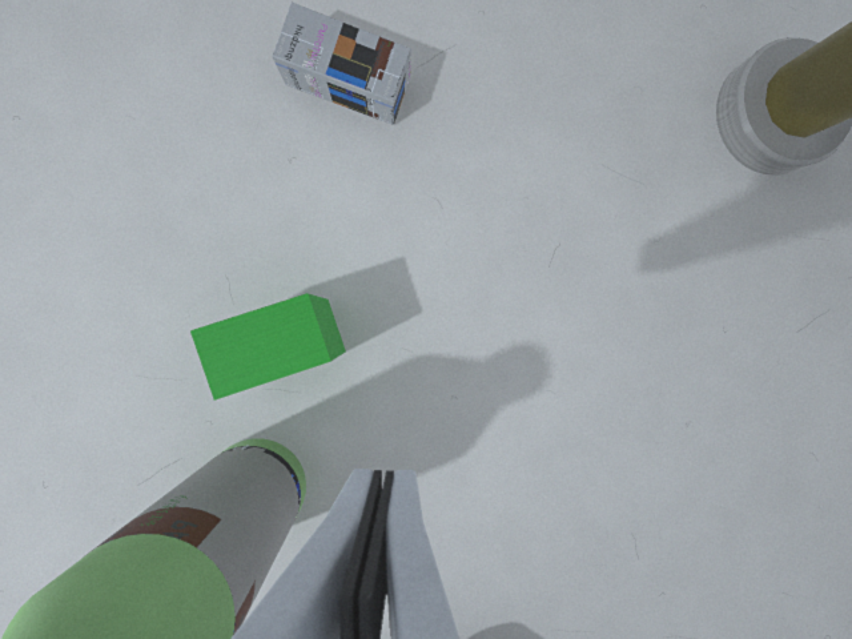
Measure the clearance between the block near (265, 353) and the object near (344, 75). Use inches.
5.0 in
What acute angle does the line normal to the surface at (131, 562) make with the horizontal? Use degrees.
1 deg
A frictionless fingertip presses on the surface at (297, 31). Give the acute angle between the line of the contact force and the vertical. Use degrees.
0 deg
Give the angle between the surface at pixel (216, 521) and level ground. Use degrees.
90 deg
